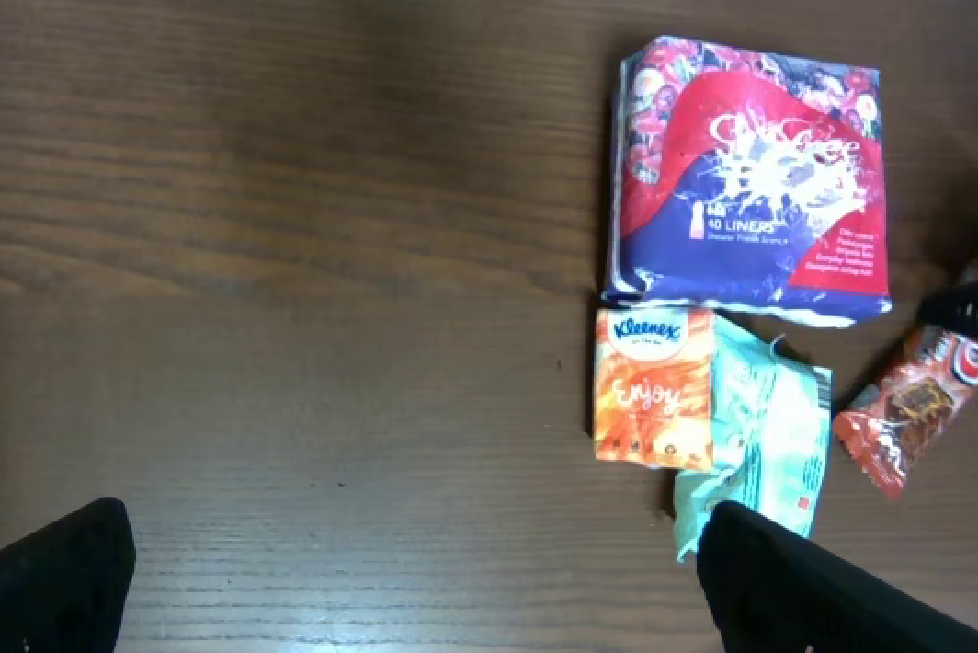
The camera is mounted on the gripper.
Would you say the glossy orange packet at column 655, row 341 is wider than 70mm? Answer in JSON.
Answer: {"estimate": false}
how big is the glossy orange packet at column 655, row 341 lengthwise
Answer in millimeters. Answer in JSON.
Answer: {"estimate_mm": 73}
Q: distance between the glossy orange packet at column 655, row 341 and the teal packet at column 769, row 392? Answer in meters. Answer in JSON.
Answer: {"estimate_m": 0.063}
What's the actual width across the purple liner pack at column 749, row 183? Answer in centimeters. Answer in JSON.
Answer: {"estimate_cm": 12.5}
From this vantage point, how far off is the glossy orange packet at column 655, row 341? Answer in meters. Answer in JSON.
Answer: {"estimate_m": 0.281}
